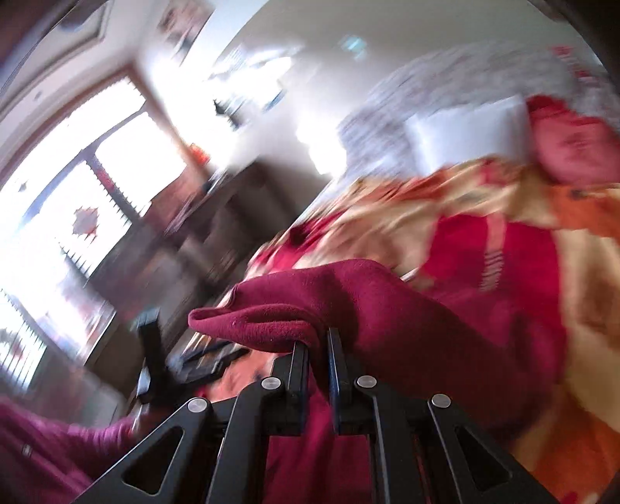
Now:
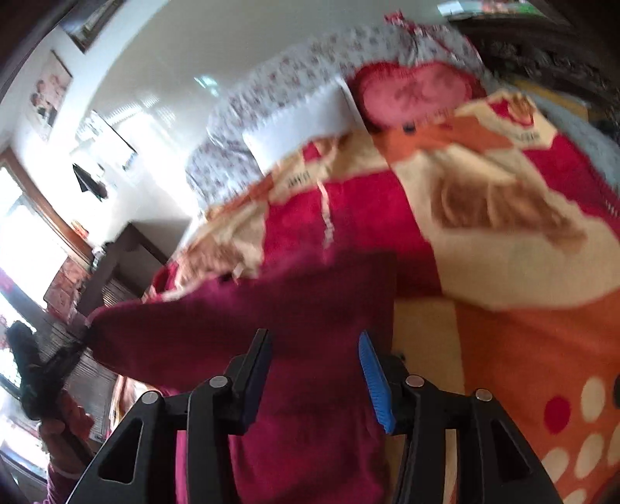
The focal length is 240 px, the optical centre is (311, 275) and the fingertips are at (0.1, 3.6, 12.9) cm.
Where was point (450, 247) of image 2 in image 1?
[580, 341]
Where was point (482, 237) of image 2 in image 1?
[602, 345]
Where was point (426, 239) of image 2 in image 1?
[562, 322]
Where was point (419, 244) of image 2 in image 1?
[558, 325]
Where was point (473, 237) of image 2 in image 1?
[598, 338]
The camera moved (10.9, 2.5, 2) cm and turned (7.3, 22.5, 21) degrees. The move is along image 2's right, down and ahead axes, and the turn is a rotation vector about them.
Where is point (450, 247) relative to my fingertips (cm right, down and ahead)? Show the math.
Match in image 1: (580, 341)
Lens distortion: too large to triangulate
Depth by eye ≈ 19.9 cm
Right of the camera ≈ 13.2 cm
Down from the camera ≈ -2.6 cm
Offset = (right, down, depth) − fingertips = (13.2, -2.6, 19.9) − (0.1, 3.6, 12.9) = (13.1, -6.2, 7.0) cm
Between the fingers? no
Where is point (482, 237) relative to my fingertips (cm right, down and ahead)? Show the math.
Match in image 1: (602, 345)
Lens distortion: too large to triangulate
Depth by eye ≈ 19.0 cm
Right of the camera ≈ 16.8 cm
Down from the camera ≈ -3.8 cm
Offset = (right, down, depth) − fingertips = (16.8, -3.8, 19.0) − (0.1, 3.6, 12.9) = (16.7, -7.4, 6.1) cm
Between the fingers? no
